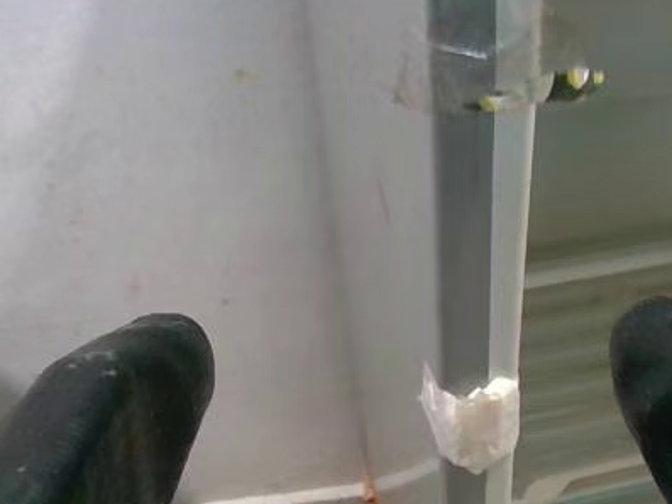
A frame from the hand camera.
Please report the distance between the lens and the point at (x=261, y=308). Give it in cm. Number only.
76.9
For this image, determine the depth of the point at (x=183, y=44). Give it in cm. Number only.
62.4
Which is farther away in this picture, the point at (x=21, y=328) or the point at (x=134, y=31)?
point at (x=21, y=328)
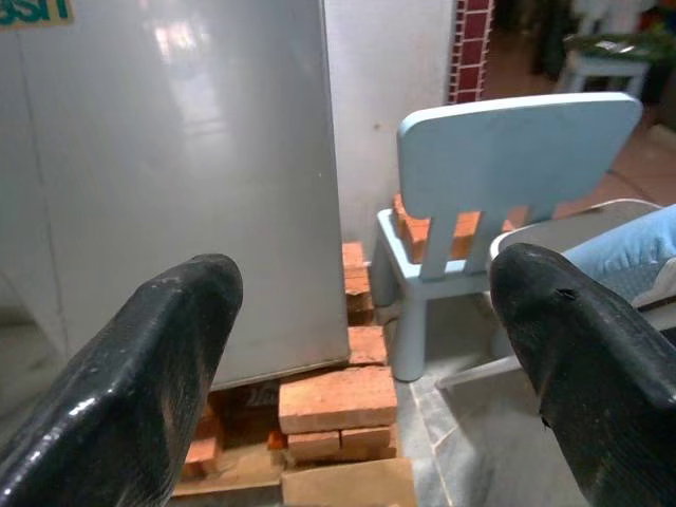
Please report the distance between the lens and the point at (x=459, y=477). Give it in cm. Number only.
84.5
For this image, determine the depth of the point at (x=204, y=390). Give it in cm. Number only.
8.7
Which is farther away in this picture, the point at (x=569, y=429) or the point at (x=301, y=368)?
point at (x=301, y=368)
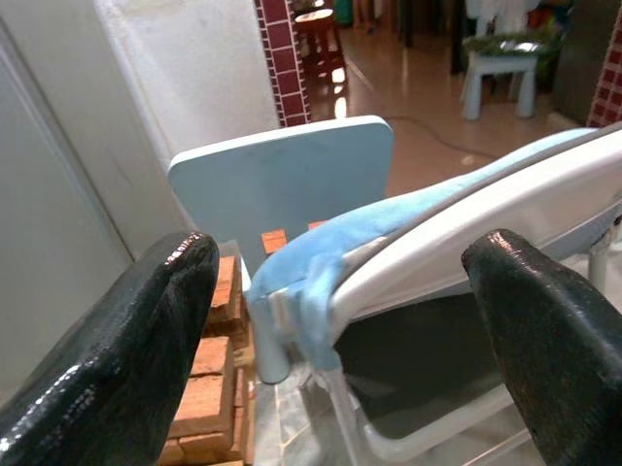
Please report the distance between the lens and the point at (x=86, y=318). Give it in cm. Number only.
6.4
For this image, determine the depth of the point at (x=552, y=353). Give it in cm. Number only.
6.9
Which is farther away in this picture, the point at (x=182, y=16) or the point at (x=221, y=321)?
point at (x=221, y=321)
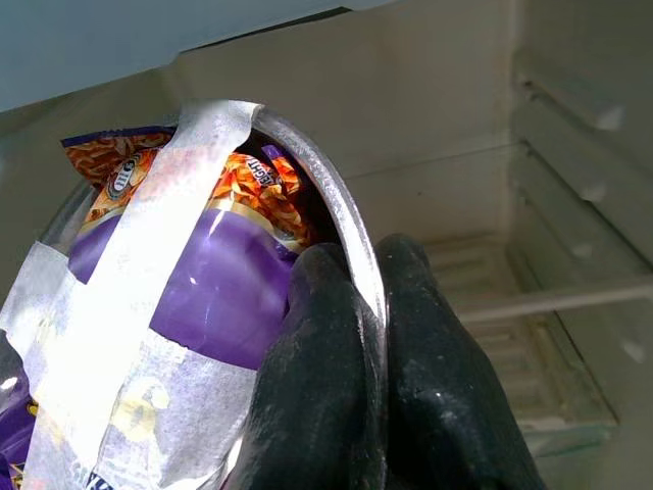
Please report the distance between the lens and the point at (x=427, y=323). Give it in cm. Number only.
6.4
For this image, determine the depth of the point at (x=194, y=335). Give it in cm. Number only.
9.5
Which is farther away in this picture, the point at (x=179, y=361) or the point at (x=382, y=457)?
point at (x=179, y=361)
